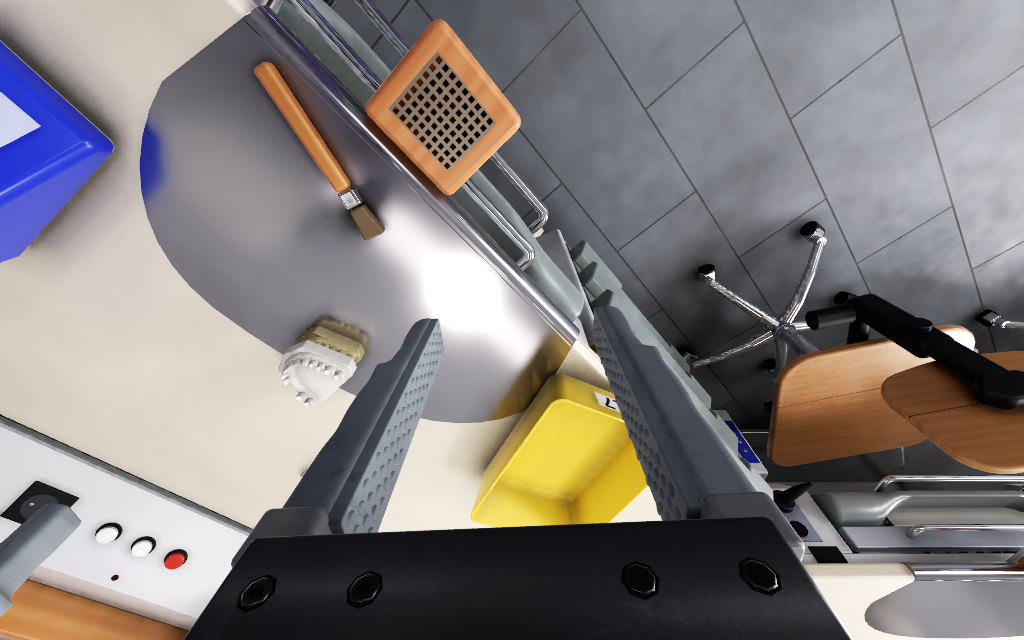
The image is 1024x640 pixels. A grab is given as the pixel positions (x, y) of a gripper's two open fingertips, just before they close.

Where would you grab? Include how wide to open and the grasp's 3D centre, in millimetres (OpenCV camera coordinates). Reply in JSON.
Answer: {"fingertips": [[308, 166], [344, 148]], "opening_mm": 36, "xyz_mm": [-156, -137, 323]}

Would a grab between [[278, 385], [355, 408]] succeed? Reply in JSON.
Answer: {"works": false, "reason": "slips"}

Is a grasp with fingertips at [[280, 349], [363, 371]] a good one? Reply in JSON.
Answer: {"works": true}

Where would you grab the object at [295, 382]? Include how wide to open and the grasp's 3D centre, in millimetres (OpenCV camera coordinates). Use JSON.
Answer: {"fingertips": [[280, 340], [355, 380]], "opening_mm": 84, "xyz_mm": [-203, 43, 405]}

